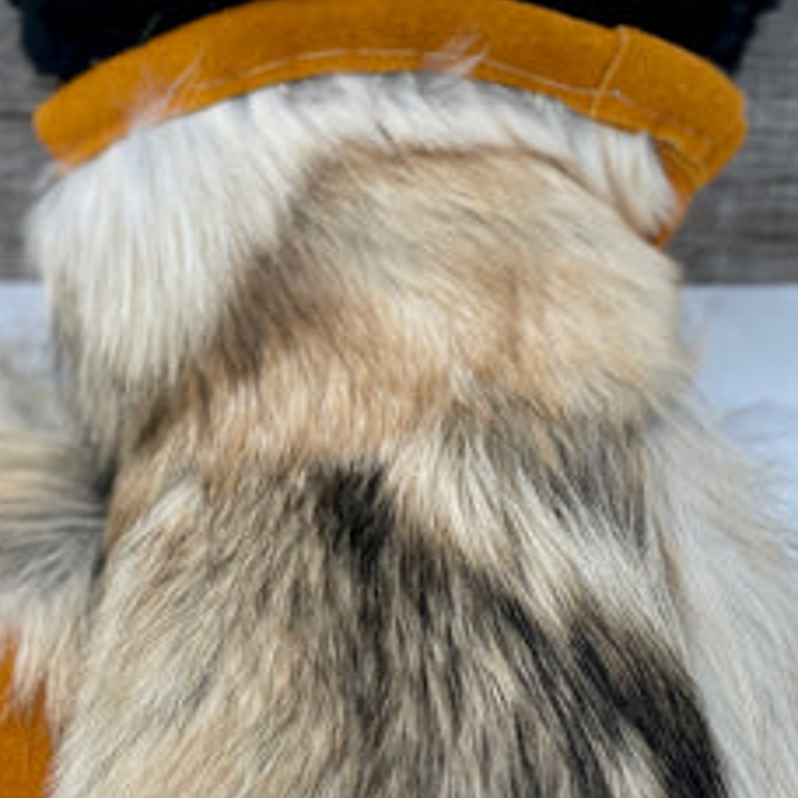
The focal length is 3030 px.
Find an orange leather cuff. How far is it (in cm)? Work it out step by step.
Location: (414, 43)
Opposite edges: (64, 85), (729, 78)
Size in the image = √((729 - 64)² + (85 - 78)²) = 665 px
True size ≈ 14.5 cm
Distance from the camera = focal length × true size / size in the image = 3030 × 14.5 / 665 = 66.1 cm
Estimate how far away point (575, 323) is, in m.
0.639
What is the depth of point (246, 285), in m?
0.646
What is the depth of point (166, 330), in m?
0.655
